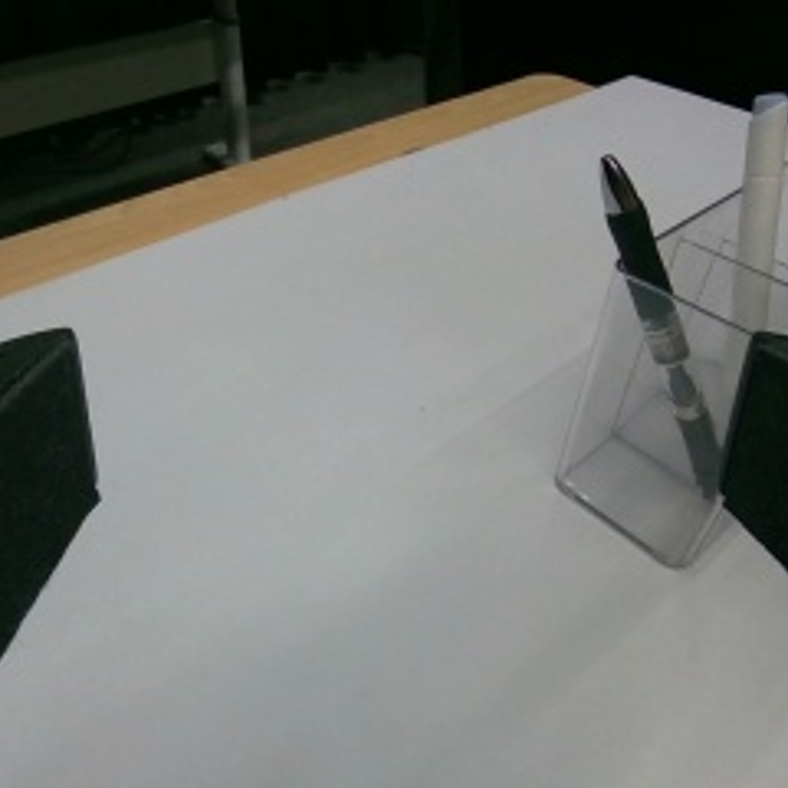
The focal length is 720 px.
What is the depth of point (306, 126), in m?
2.262
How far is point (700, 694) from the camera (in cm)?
22.7
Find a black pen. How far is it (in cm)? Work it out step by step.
Pixel: (628, 218)
Opposite edges: (607, 159), (715, 483)
Apparent size = √((715 − 607)² + (483 − 159)²) = 342 px
Actual size ≈ 10.8 cm
Distance from the camera = focal length × actual size / apparent size = 720 × 10.8 / 342 = 22.7 cm
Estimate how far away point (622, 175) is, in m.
0.208
